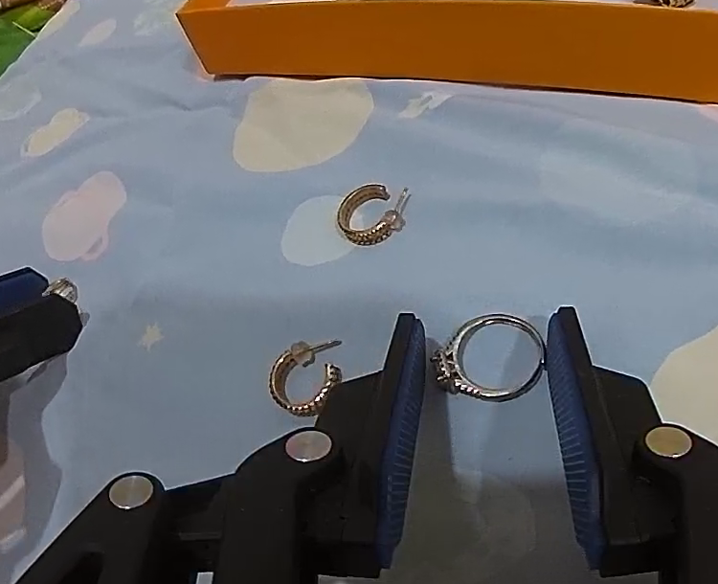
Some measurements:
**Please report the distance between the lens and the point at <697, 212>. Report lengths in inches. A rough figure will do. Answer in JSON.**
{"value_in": 5}

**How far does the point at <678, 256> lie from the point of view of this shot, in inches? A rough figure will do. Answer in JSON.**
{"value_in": 5}

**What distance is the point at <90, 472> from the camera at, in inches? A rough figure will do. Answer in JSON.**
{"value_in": 6}

